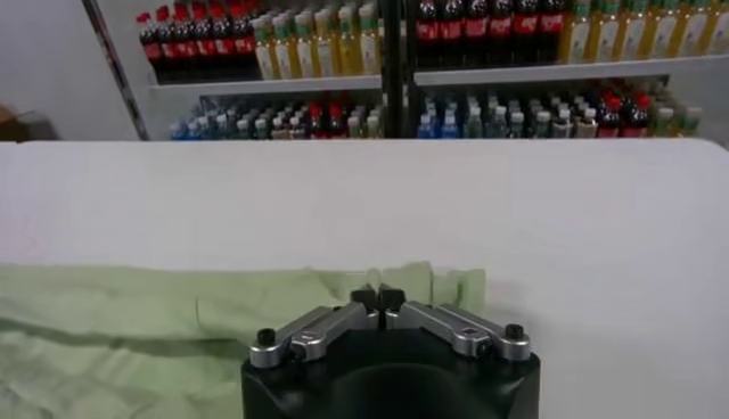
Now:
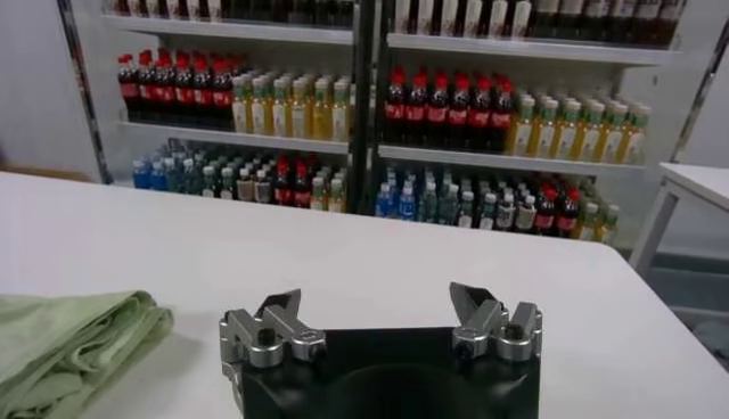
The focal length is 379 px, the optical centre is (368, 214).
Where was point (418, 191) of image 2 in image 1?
[461, 120]
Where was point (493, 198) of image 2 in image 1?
[547, 116]
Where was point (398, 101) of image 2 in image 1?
[431, 19]
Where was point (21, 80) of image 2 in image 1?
[57, 60]
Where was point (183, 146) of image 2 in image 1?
[215, 103]
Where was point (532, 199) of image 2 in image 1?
[592, 112]
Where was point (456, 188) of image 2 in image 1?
[503, 110]
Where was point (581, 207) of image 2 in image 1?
[652, 114]
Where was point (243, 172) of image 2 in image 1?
[276, 122]
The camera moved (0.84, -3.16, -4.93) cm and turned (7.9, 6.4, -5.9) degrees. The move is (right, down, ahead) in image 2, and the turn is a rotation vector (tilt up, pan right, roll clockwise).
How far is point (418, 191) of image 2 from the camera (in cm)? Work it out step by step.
In image 1: (461, 120)
Lens distortion: small
With the camera's turn undone = (461, 120) rotated by (-7.9, -6.4, 5.9) degrees = (422, 183)
Parallax in y = 183 - 191 = -8 px, too small to triangulate
Depth by eye ≈ 143.5 cm
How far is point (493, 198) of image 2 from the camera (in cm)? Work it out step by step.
In image 1: (547, 116)
Lens distortion: small
With the camera's turn undone = (547, 116) rotated by (-7.9, -6.4, 5.9) degrees = (500, 189)
Parallax in y = 189 - 198 = -9 px, too small to triangulate
Depth by eye ≈ 134.5 cm
